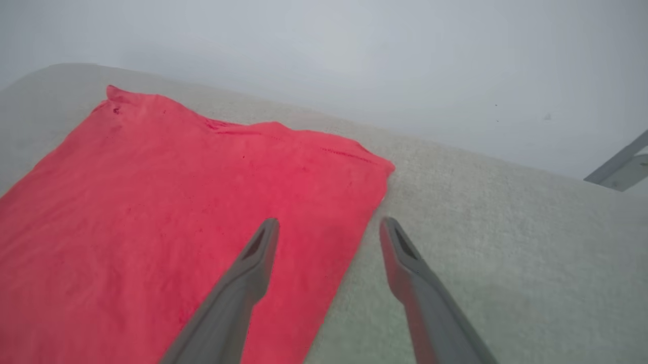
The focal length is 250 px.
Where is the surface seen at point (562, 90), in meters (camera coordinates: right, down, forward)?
(0.277, -0.105, 0.277)

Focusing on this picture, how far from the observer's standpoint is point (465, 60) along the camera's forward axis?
29.1 cm

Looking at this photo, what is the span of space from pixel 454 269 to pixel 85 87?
544 mm

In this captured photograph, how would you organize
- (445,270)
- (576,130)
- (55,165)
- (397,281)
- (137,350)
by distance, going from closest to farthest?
(397,281)
(137,350)
(445,270)
(55,165)
(576,130)

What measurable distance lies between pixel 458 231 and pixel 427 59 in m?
0.219

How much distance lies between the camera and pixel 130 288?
0.532 feet

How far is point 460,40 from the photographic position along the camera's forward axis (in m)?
0.275

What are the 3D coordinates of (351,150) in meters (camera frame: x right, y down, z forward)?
(0.029, -0.030, 0.248)

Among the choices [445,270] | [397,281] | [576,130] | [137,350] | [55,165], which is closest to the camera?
[397,281]

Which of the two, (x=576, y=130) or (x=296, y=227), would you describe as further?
(x=576, y=130)

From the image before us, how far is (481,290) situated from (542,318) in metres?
0.043

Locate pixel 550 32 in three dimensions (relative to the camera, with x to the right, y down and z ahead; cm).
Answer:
(22.9, -15.0, 23.8)

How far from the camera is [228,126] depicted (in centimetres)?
27.9

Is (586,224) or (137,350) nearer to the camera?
(137,350)

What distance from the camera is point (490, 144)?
37.3 centimetres

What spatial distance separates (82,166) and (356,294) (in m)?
0.285

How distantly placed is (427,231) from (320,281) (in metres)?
0.094

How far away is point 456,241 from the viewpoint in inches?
7.71

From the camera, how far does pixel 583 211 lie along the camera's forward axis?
21.0 cm

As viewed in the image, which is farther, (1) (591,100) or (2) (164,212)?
(1) (591,100)

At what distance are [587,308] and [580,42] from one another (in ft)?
0.820

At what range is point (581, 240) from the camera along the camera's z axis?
0.194 m

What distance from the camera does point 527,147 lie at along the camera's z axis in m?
0.356
